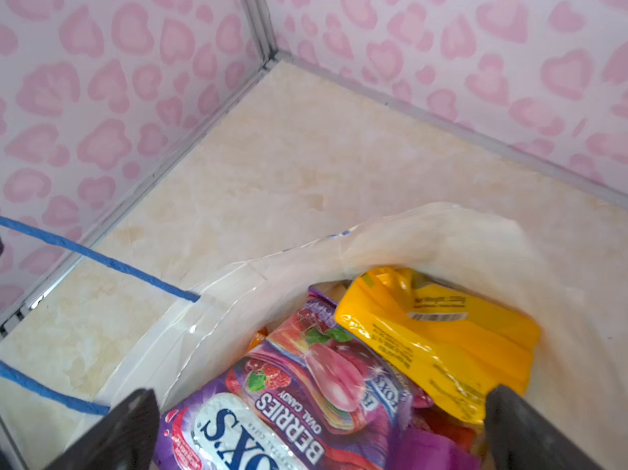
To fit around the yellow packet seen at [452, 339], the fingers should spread 7.3cm.
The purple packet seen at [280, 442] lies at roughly 20.0cm from the camera.
